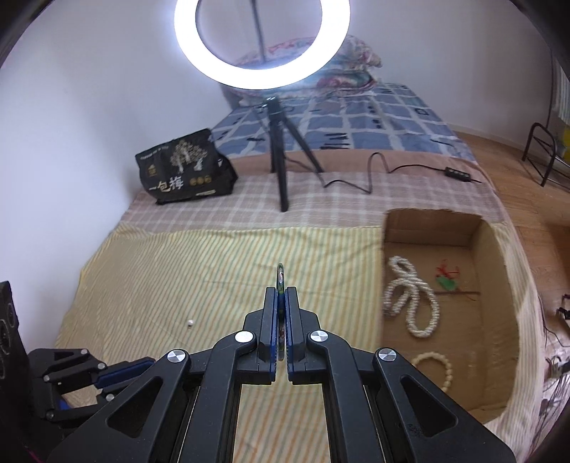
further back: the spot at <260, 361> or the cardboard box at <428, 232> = cardboard box at <428, 232>
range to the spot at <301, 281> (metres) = 0.293
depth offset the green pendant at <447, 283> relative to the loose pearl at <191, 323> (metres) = -0.060
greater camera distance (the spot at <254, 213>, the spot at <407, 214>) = spot at <254, 213>
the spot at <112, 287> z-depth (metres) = 0.353
